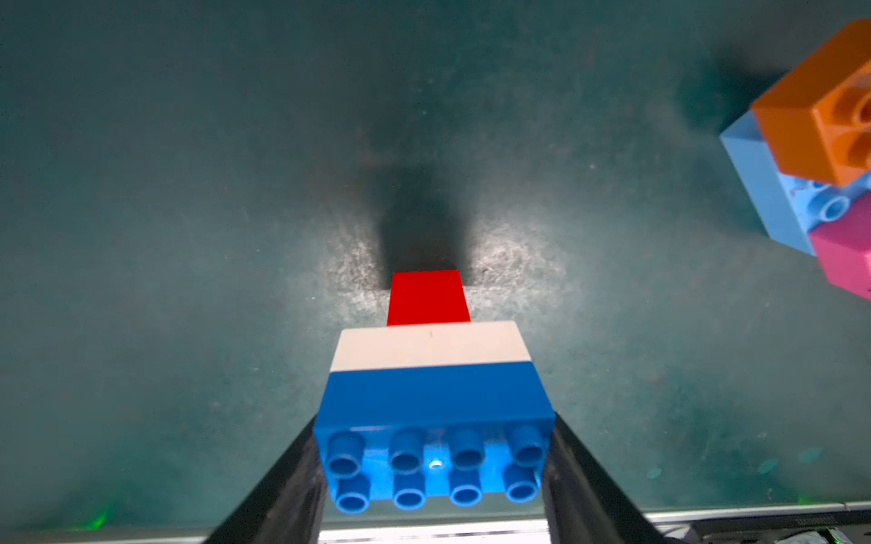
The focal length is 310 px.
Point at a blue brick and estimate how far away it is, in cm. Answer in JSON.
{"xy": [397, 414], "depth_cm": 7.7}
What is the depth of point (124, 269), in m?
0.14
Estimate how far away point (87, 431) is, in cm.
18.6
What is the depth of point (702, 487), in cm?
22.5
